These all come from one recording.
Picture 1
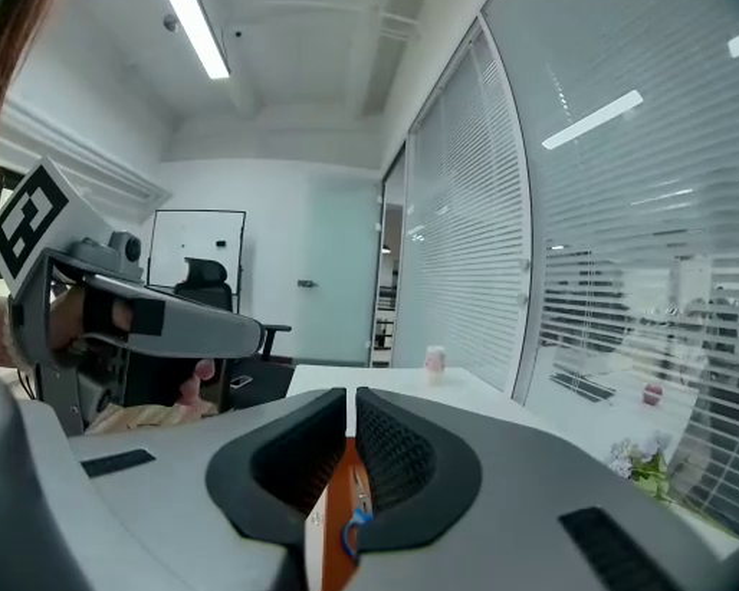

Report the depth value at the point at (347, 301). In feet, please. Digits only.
7.9

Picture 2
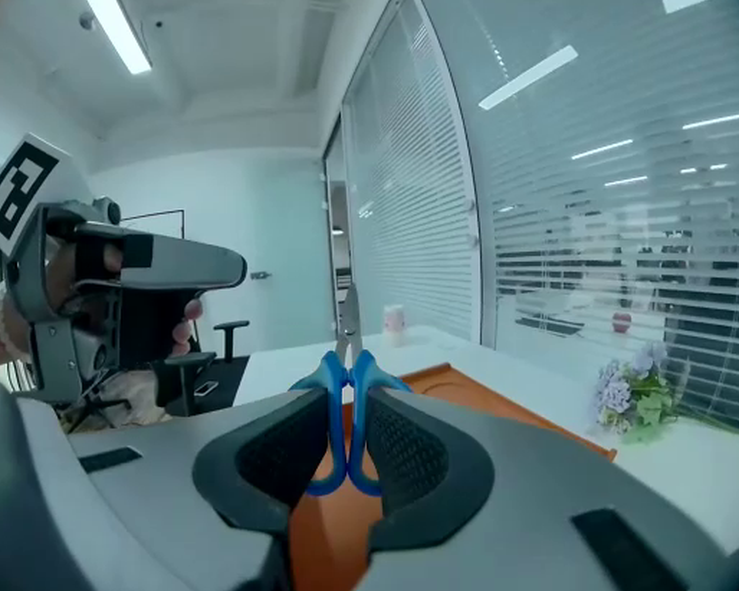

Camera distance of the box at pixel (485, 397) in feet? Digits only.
0.8

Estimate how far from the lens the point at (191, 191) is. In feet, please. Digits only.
5.7

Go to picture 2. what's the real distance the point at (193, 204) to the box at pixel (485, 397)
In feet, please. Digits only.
8.9

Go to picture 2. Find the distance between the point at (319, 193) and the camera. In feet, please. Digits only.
7.2

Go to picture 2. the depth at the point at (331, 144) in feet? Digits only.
6.3

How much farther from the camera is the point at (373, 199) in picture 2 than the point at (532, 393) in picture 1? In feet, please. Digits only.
2.1

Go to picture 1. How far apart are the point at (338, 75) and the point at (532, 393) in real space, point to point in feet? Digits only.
10.2

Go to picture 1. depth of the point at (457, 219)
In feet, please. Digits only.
3.0

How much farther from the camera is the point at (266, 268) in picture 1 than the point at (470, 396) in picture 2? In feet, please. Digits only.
6.5

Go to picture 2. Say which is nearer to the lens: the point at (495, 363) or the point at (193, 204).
point at (495, 363)

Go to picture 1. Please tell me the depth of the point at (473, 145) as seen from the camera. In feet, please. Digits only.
2.5

